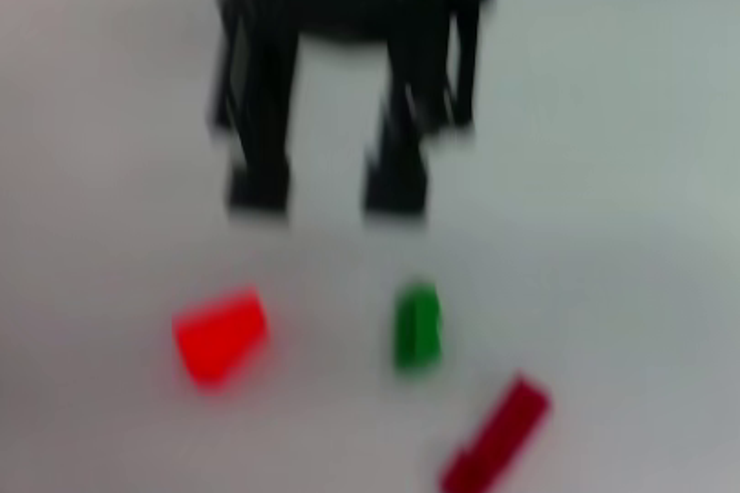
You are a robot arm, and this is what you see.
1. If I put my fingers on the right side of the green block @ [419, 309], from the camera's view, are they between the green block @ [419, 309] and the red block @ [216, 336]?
No.
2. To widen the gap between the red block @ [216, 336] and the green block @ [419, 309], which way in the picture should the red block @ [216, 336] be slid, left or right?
Left.
